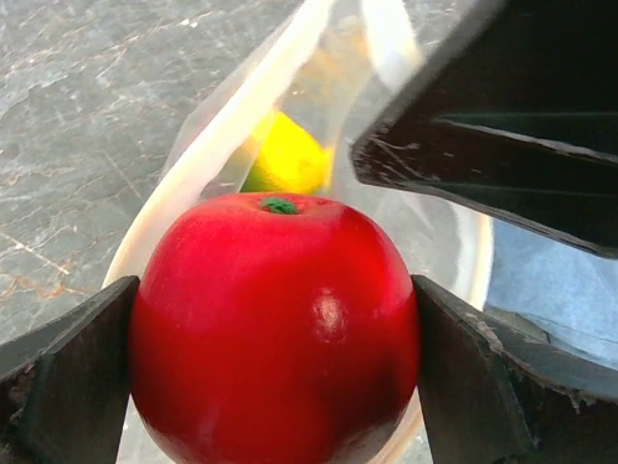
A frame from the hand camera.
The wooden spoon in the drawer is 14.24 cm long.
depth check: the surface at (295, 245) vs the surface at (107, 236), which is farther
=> the surface at (107, 236)
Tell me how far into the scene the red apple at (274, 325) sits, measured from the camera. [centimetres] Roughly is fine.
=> roughly 10cm
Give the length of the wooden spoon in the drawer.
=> The wooden spoon is 14.24 cm long.
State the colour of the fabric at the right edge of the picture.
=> The fabric is blue.
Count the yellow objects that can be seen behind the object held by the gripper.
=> There is one yellow object.
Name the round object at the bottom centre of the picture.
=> A shiny red apple-like fruit
